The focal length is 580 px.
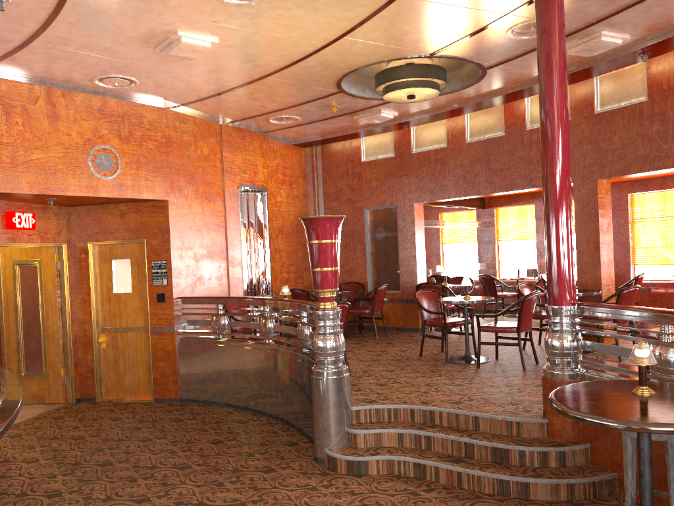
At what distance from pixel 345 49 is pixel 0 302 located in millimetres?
5331

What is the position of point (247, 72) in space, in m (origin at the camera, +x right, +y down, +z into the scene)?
(-0.91, -1.93, 5.97)

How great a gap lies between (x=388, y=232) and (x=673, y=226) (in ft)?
14.4

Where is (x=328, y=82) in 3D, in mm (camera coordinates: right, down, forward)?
(-98, -1975, 6441)

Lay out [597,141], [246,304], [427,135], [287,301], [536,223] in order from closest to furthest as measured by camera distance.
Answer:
[287,301] → [246,304] → [597,141] → [427,135] → [536,223]

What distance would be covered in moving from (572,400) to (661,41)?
4.27 meters

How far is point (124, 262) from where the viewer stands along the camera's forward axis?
287 inches

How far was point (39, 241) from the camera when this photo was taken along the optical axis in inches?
268

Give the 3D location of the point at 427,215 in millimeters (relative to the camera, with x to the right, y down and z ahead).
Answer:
(1531, -766, 9876)

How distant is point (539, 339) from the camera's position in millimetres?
7564

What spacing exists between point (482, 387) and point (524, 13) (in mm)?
3284

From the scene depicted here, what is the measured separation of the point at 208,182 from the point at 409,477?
4819 mm

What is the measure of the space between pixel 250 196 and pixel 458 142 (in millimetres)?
3209

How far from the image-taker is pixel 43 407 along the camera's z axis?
281 inches

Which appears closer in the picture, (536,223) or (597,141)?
(597,141)

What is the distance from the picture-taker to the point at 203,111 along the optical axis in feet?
24.4

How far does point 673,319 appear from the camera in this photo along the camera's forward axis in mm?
3528

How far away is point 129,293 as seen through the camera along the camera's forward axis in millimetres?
7262

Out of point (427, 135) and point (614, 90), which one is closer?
point (614, 90)

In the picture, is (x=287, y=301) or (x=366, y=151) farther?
(x=366, y=151)

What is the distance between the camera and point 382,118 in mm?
8037

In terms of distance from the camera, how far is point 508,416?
4.51 m

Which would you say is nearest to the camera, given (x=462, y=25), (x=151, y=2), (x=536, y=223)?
(x=151, y=2)
